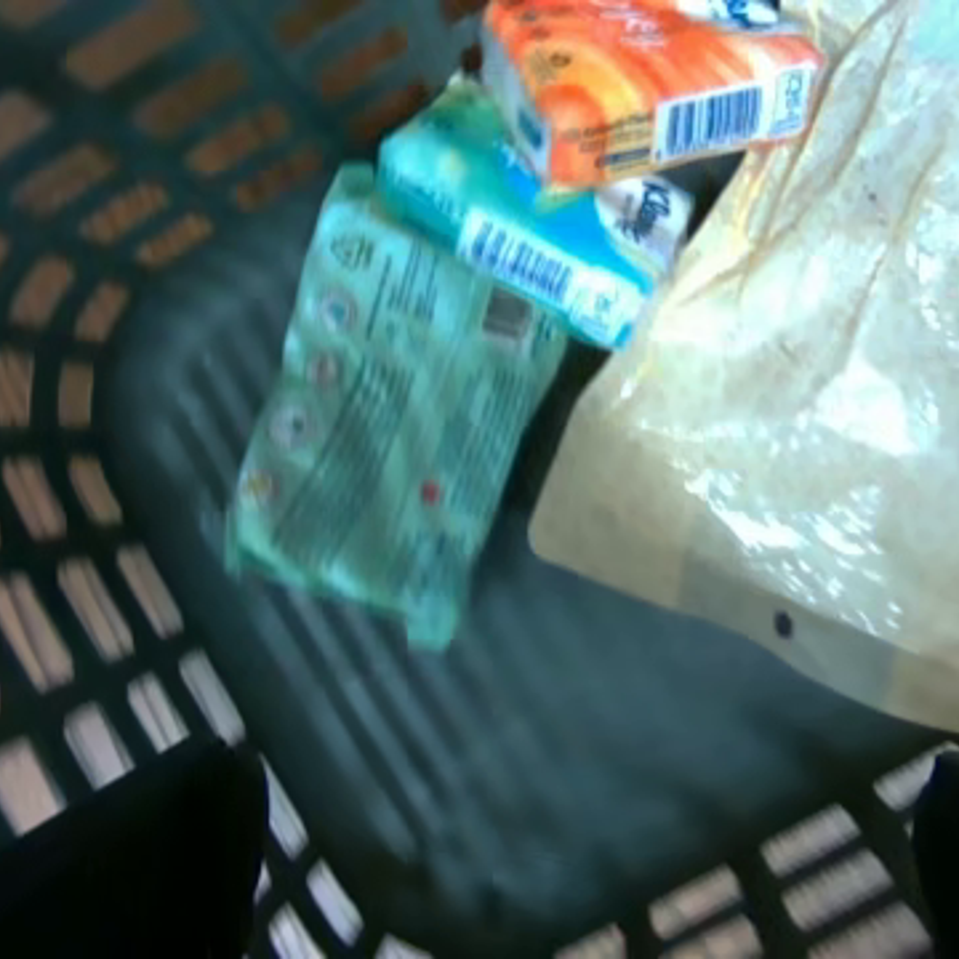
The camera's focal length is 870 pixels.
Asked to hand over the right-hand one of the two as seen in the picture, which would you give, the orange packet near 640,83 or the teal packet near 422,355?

the orange packet

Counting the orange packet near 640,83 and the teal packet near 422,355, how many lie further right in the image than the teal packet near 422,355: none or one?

one

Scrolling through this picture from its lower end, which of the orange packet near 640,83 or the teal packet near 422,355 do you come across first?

the teal packet

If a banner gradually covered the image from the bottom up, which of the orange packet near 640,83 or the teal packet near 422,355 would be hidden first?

the teal packet

